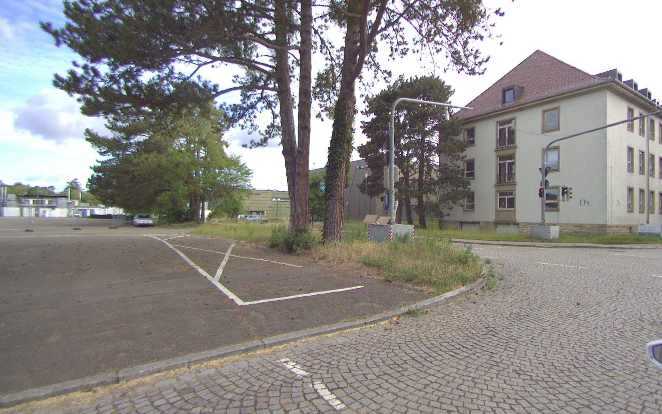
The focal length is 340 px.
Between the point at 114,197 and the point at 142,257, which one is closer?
the point at 142,257

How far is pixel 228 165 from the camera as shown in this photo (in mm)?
39330

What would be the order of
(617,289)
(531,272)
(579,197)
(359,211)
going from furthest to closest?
(359,211)
(579,197)
(531,272)
(617,289)

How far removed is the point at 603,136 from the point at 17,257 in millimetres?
36306

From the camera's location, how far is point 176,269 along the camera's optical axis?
7990 millimetres

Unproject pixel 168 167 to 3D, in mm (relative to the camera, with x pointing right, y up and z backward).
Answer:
(-19024, 4664, -39040)

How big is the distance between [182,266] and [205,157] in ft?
116

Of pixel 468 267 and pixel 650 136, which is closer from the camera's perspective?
pixel 468 267

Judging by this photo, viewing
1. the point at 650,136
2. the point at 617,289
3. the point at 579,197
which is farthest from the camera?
the point at 650,136

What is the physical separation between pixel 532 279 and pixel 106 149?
46.0 meters

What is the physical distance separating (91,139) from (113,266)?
138 ft

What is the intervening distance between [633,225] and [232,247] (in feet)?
97.8

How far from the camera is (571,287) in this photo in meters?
7.26

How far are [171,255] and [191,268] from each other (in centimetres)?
248

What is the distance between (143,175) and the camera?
47.1 meters

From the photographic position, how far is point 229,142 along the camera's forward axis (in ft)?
145

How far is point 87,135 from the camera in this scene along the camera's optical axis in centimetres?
3955

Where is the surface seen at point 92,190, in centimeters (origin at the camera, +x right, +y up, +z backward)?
(-3038, 231, -4283)

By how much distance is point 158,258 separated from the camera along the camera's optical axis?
9.46 meters

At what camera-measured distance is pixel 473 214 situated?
3727 cm

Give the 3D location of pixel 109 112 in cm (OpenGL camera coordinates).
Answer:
(-616, 255, -931)

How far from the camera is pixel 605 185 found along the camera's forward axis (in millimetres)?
27870

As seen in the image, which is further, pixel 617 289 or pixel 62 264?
pixel 62 264
